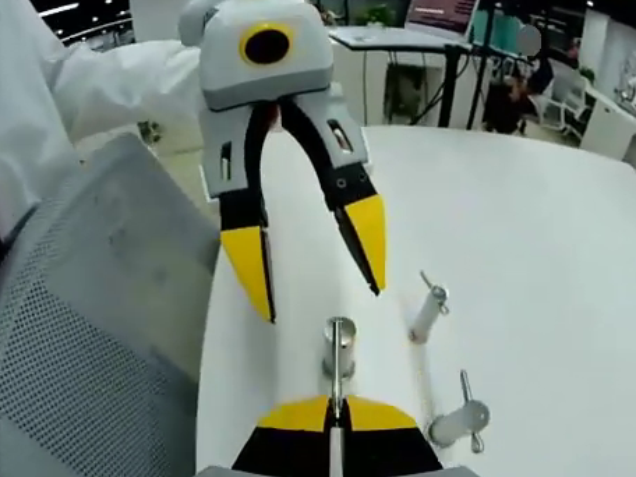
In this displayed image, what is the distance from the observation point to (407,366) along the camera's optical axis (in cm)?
21.1

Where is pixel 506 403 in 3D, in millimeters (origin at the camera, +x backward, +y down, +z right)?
(-175, 130, 154)

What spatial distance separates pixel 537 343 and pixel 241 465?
27.7 centimetres

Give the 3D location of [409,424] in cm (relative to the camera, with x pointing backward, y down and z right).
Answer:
(-7.6, 5.8, 2.9)

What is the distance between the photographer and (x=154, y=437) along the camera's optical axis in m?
0.180

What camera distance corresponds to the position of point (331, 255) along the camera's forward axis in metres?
0.300

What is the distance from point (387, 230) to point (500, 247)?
138 mm

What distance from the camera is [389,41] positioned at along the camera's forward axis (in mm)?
484

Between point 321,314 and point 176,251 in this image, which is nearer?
point 321,314

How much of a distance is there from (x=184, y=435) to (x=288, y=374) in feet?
0.436

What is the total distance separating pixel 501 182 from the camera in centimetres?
39.9

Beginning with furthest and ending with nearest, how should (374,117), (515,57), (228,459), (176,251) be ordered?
1. (374,117)
2. (515,57)
3. (176,251)
4. (228,459)

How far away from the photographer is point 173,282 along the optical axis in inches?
10.96

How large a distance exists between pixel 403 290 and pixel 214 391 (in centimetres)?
19.0

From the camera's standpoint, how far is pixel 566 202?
0.367 metres

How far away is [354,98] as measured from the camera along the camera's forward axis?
1.954m

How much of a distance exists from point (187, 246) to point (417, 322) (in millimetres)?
245

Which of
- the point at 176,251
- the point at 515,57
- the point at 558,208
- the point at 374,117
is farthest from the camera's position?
the point at 374,117

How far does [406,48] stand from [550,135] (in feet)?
10.821

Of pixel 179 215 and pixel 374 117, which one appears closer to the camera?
pixel 179 215

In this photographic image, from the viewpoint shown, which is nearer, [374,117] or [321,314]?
[321,314]

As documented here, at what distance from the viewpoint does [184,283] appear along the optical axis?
0.954ft

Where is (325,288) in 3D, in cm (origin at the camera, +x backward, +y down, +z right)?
(-27.2, 4.6, 0.7)
